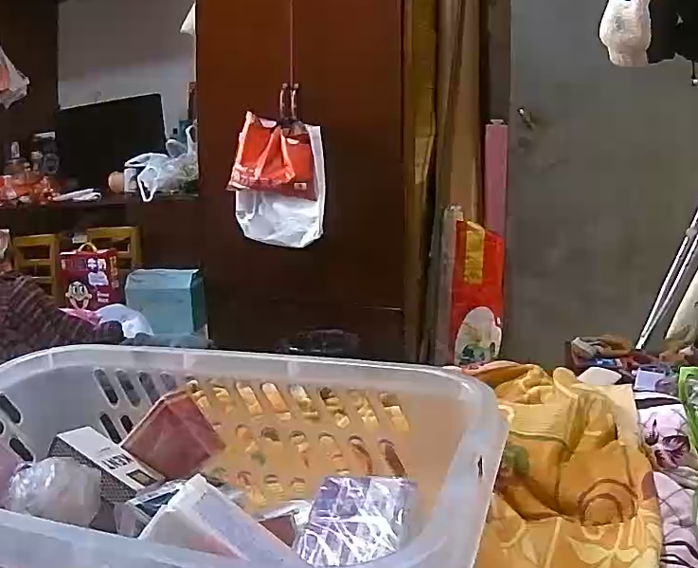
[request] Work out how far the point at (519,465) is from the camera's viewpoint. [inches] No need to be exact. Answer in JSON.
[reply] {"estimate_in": 38}
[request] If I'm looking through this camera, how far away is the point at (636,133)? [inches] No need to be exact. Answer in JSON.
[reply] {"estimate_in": 96}
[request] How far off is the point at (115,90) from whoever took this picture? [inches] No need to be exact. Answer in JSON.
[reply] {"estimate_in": 124}
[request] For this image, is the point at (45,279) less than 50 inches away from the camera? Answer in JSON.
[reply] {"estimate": false}
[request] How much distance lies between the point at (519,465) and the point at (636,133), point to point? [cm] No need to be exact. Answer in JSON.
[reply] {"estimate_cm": 188}
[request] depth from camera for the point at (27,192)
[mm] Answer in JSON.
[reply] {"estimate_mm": 2929}
